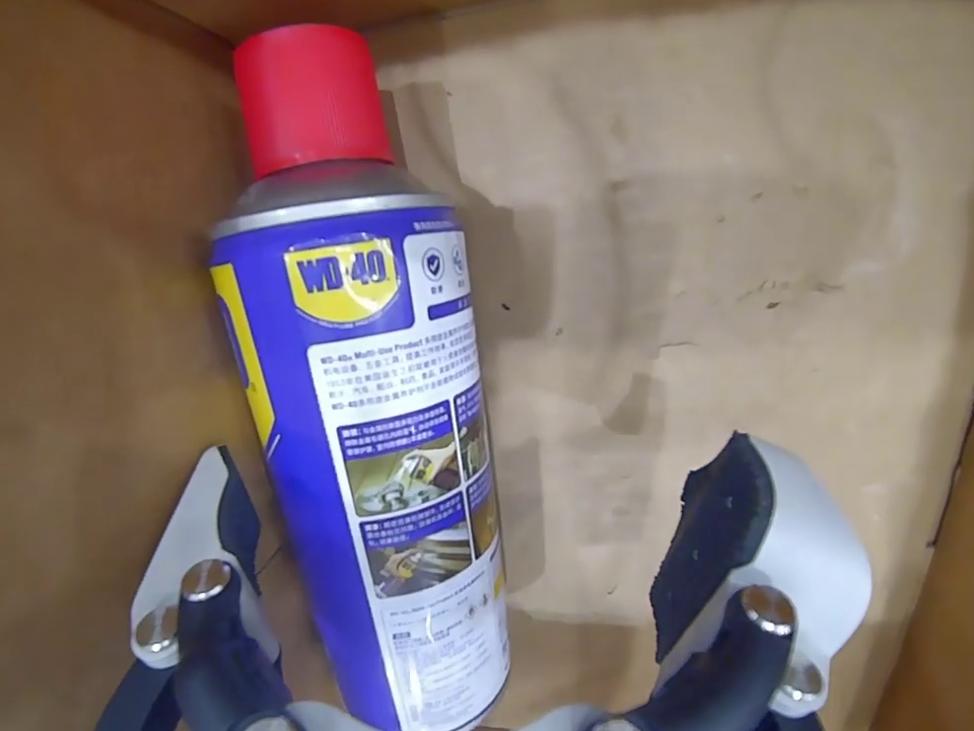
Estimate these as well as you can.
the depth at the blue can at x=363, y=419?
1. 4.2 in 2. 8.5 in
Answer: 1
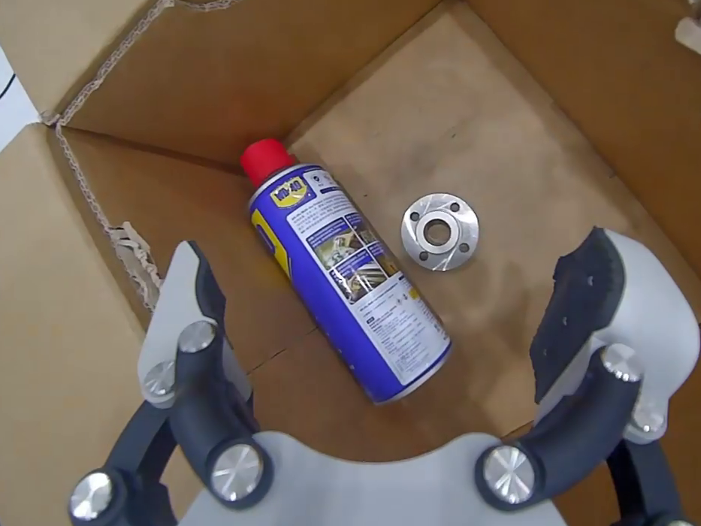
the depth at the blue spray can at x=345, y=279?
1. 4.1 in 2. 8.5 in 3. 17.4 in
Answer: 2
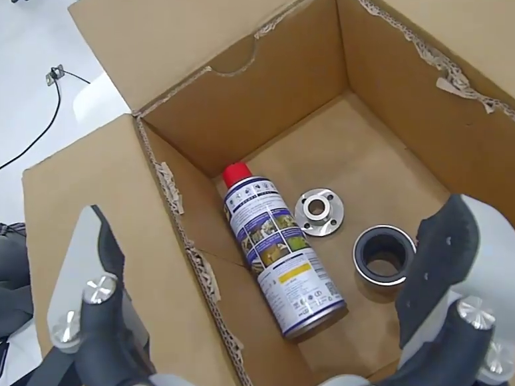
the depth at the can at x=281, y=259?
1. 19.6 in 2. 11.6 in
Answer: 2
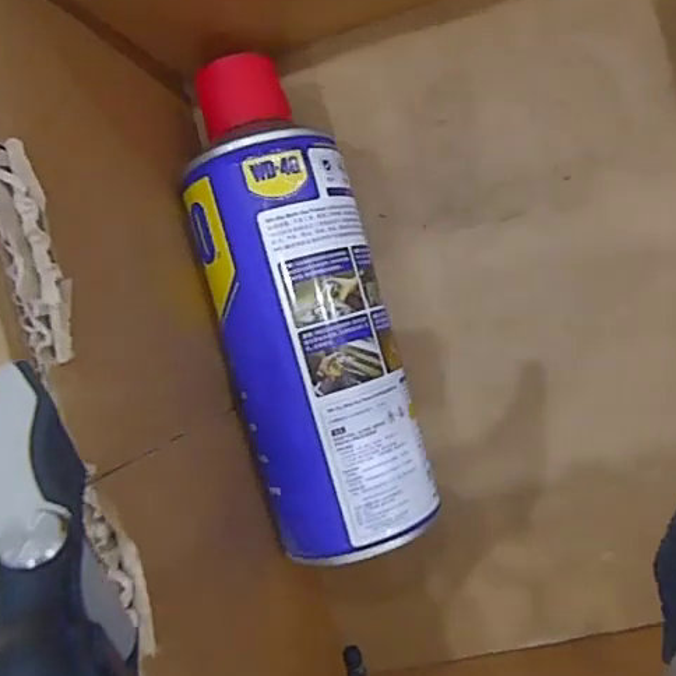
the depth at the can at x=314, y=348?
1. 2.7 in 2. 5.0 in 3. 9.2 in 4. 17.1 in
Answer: 3
